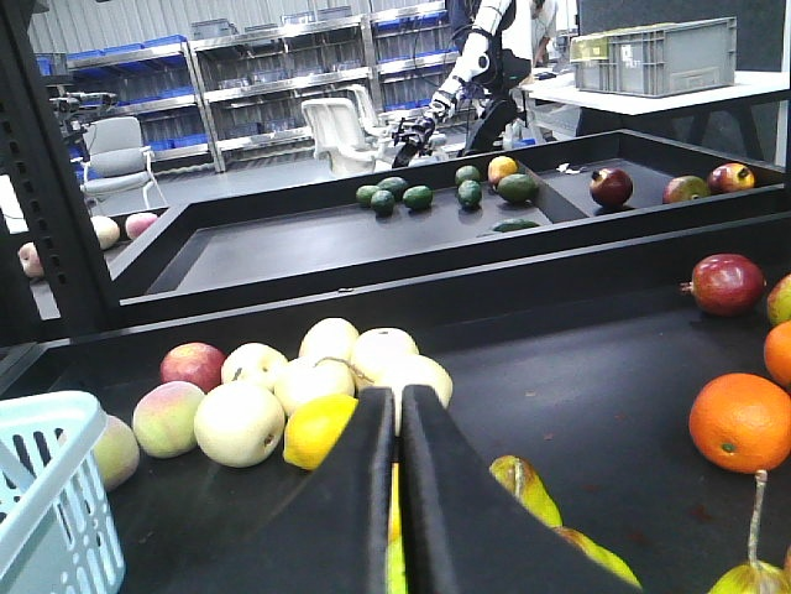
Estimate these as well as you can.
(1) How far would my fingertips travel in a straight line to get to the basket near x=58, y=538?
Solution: 38.9 centimetres.
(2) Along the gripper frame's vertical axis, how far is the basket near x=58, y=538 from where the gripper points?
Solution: Down: 23.6 centimetres.
